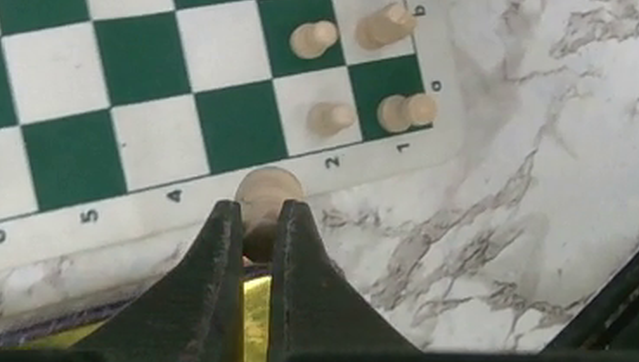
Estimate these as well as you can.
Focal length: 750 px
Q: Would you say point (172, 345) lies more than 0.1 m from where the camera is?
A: Nope.
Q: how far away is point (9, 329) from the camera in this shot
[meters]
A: 0.304 m or so.
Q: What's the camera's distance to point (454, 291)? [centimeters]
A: About 37.3 cm.
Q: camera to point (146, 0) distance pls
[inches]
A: Its depth is about 12.5 in.
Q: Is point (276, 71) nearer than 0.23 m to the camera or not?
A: Nope.
